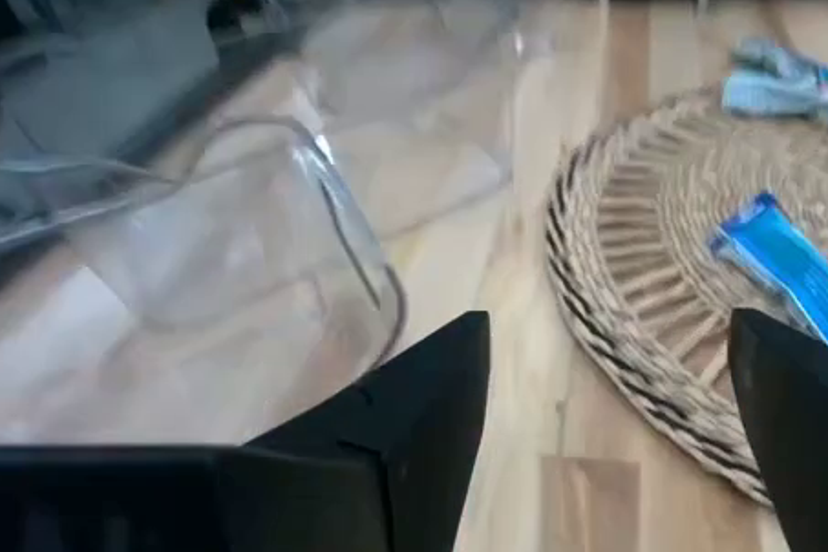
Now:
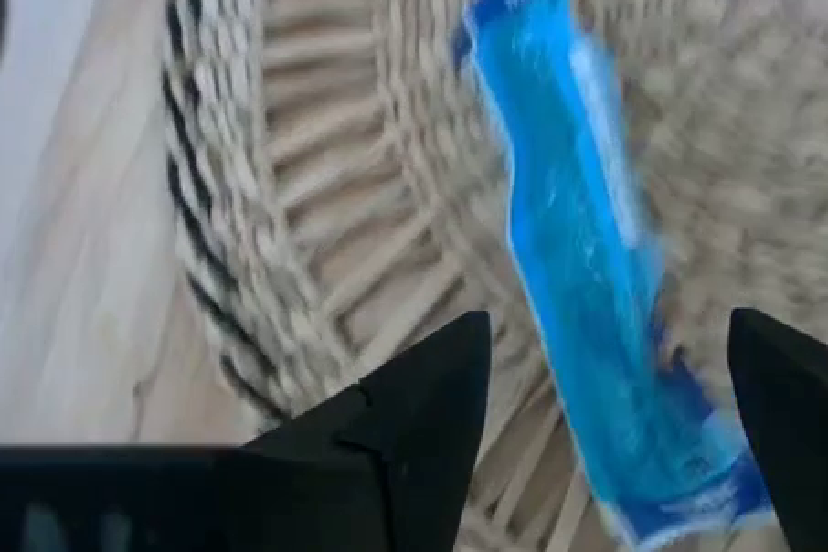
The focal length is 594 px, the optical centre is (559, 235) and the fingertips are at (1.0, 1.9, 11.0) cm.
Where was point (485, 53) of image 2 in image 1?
[740, 239]
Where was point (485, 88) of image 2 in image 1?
[744, 252]
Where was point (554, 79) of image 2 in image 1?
[790, 241]
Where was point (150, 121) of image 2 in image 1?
[538, 283]
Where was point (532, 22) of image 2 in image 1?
[762, 225]
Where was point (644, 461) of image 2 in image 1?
out of view
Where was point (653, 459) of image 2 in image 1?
out of view
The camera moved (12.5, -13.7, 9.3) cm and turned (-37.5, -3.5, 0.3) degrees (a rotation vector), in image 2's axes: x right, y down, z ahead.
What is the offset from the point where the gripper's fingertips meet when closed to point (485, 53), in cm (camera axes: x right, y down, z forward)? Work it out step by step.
Match in image 1: (740, 239)
Lens distortion: small
With the camera's turn undone = (740, 239) rotated by (37.5, 3.5, -0.3) degrees = (833, -222)
Shift in x = 833 - 485 = 348 px
Pixels from centre = 833 - 559 = 274 px
Depth = (focal length × move right - pixels from centre × move ahead) / shift = (594 × 12.5 - 274 × 9.3) / 348 = (7425 - 2548.2) / 348 = 4876.8 / 348 = 14.0 cm
Right of the camera = (x - centre x) × depth / focal length = (485 - 559) × 14.0 / 594 = -1.7 cm
Down from the camera = (y - centre y) × depth / focal length = (53 - 235) × 14.0 / 594 = -4.3 cm
Offset = (right, down, depth) - fingertips = (-1.7, -4.3, 14.0) - (1.0, 1.9, 11.0) = (-2.7, -6.2, 3.0) cm
Would closing now pinch that exact spot? no
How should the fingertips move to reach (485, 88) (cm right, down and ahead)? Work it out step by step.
Match in image 1: (744, 252)
Lens distortion: small
With the camera's turn undone = (744, 252) rotated by (37.5, 3.5, -0.3) degrees = (834, -202)
Shift in x = 834 - 485 = 349 px
Pixels from centre = 834 - 559 = 275 px
Depth = (focal length × move right - pixels from centre × move ahead) / shift = (594 × 12.5 - 275 × 9.3) / 349 = (7425 - 2557.5) / 349 = 4867.5 / 349 = 13.9 cm
Right of the camera = (x - centre x) × depth / focal length = (485 - 559) × 13.9 / 594 = -1.7 cm
Down from the camera = (y - centre y) × depth / focal length = (88 - 235) × 13.9 / 594 = -3.4 cm
Offset = (right, down, depth) - fingertips = (-1.7, -3.4, 13.9) - (1.0, 1.9, 11.0) = (-2.7, -5.3, 2.9) cm
Would closing now pinch that exact spot? no
